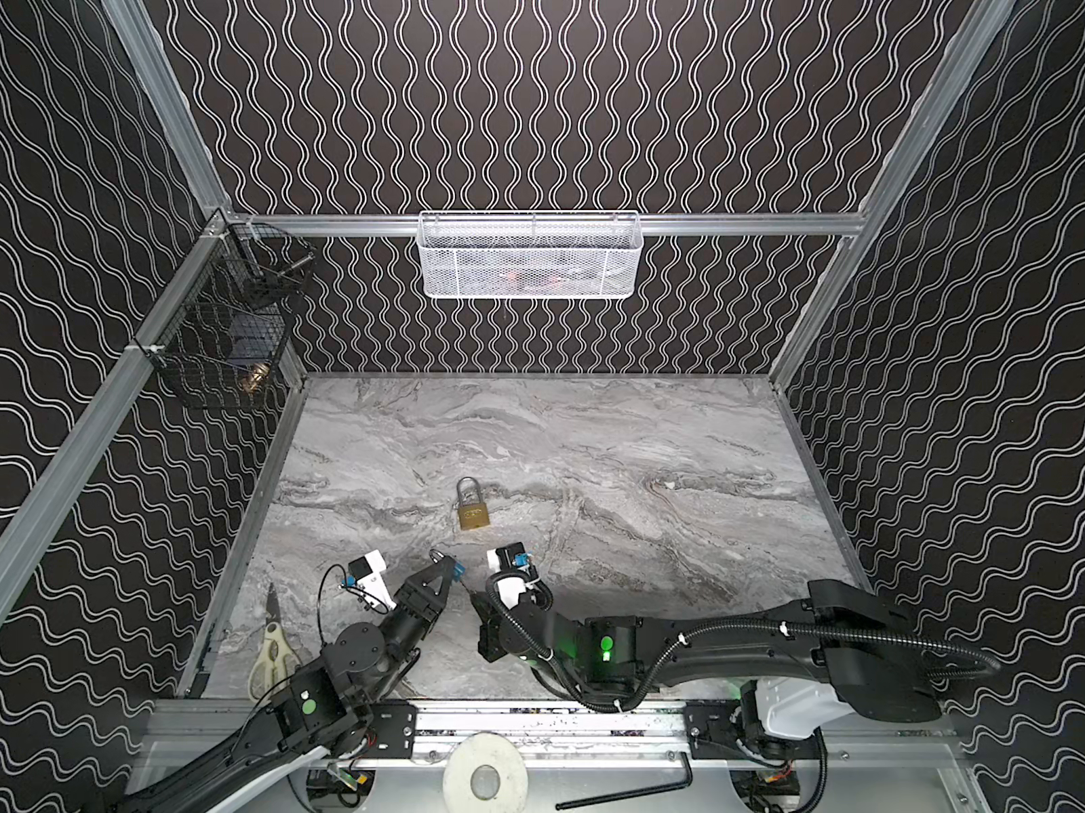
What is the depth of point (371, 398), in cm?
119.1
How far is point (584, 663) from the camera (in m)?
0.570
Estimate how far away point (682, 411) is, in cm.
116.7
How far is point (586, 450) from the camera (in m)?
1.092
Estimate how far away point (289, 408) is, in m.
1.236
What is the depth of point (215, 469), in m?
0.933
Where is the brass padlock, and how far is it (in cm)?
(470, 514), 98.2 cm
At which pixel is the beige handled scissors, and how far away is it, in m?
(277, 660), 0.823 m
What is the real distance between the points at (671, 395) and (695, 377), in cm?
10.5
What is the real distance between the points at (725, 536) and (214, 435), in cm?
98.1
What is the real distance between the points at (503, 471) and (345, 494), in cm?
32.5
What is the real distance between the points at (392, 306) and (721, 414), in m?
0.787
